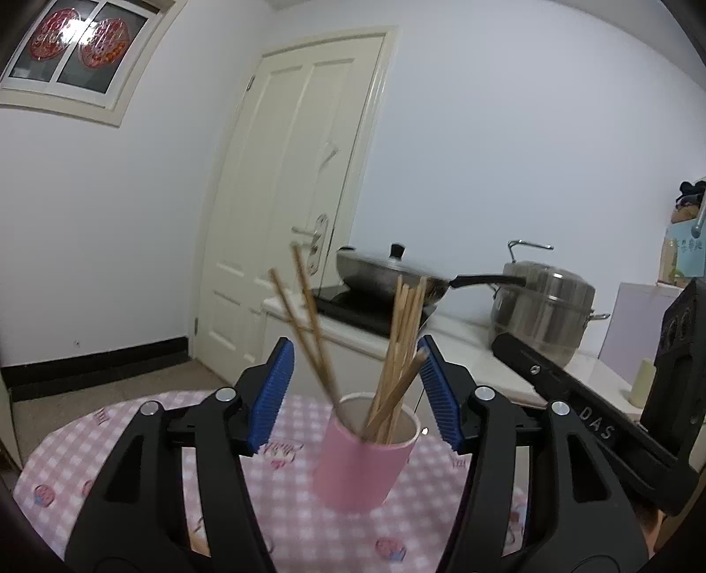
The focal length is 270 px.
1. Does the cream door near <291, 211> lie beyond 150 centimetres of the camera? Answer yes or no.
no
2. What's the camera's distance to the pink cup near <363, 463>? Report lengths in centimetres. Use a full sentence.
Looking through the camera, the pink cup near <363, 463> is about 17.8 centimetres away.
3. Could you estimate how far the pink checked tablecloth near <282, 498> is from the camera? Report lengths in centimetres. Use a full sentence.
The pink checked tablecloth near <282, 498> sits 19.0 centimetres from the camera.
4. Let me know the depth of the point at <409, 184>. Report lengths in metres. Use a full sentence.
From the viewpoint of this photo, the point at <409, 184> is 0.958 metres away.
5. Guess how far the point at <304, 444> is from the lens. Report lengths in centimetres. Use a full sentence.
The estimated depth of the point at <304, 444> from the camera is 28.3 centimetres.
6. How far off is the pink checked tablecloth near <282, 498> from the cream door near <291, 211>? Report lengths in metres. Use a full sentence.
The cream door near <291, 211> and the pink checked tablecloth near <282, 498> sit about 1.105 metres from each other.
